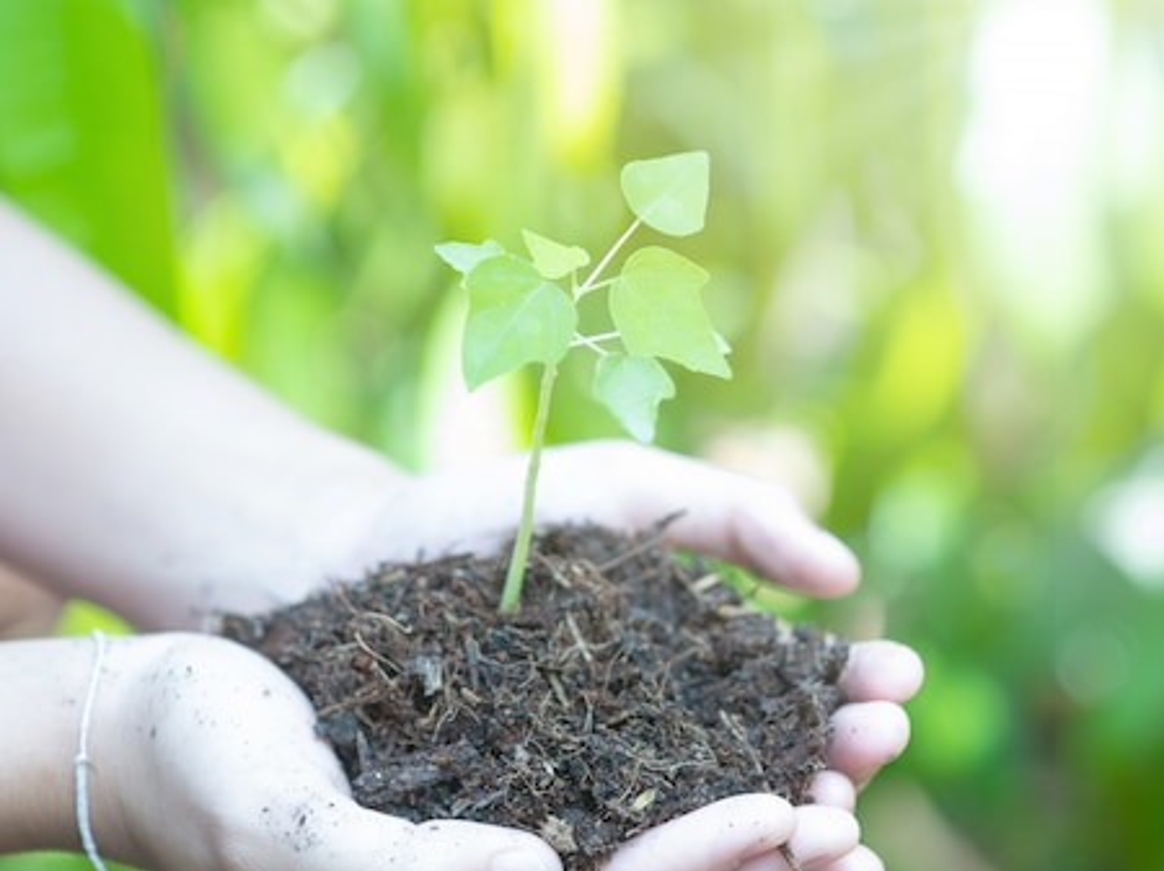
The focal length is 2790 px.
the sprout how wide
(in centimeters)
7 cm
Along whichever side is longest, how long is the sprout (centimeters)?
10 cm
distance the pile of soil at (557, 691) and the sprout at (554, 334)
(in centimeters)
8 cm
